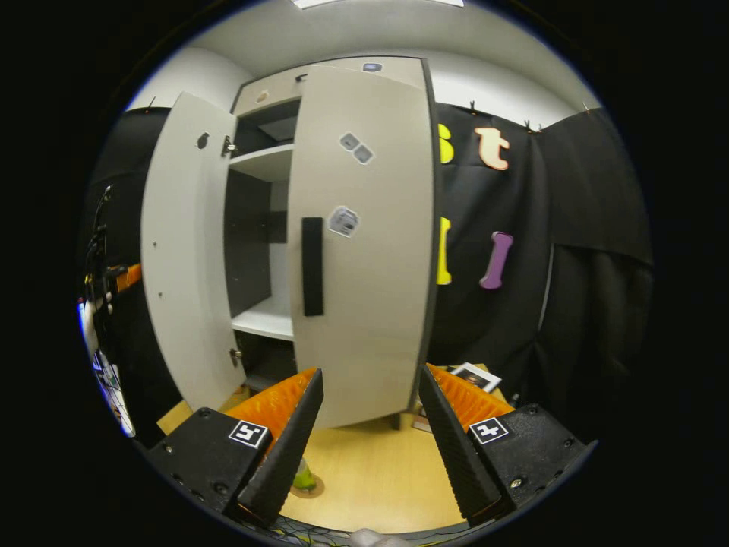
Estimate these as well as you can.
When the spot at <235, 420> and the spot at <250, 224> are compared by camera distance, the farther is the spot at <250, 224>.
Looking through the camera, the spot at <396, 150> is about 36.2 cm away.
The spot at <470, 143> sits 81.1 cm from the camera.
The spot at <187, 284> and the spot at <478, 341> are 118.8 cm apart.
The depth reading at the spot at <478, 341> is 98.9 cm.
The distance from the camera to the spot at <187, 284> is 40.9 cm.
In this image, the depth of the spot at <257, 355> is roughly 66.2 cm.
